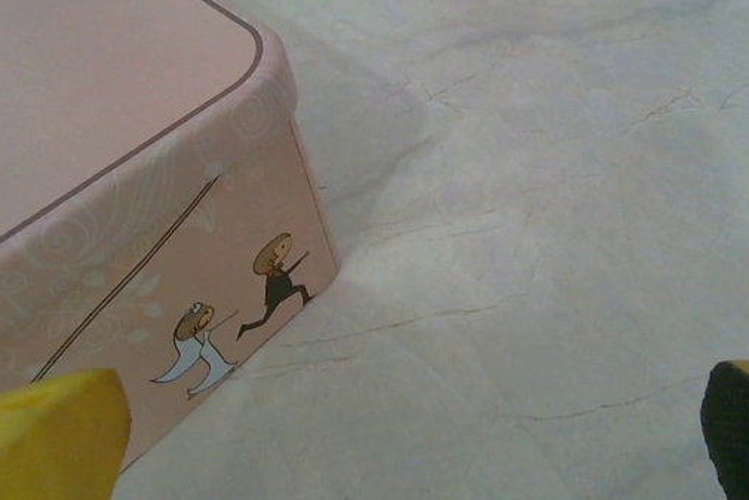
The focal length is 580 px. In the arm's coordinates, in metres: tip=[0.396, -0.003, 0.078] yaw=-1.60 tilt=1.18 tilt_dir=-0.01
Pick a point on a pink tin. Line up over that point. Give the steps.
Pink tin: pixel (132, 217)
Where the gripper would land: (430, 497)
Error right in the picture: about -0.051 m
Error up in the picture: about 0.030 m
Picture right, in the arm's axes = (cos(yaw), sin(yaw)) = (cos(-1.60), sin(-1.60)) = (-0.029, -1.000)
Picture up, in the arm's axes = (-sin(yaw), cos(yaw)) = (1.000, -0.029)
Move = error right * picture right + error up * picture up = -0.051 * (-0.029, -1.000) + 0.030 * (1.000, -0.029) = (0.031, 0.050) m
Goal = tip + move = (0.396, -0.003) + (0.031, 0.050) = (0.427, 0.047) m
Length of the move = sqrt(0.031^2 + 0.050^2) = 0.059 m
Lined up before moving (within 0.02 m)? 0.059 >= 0.02, so no
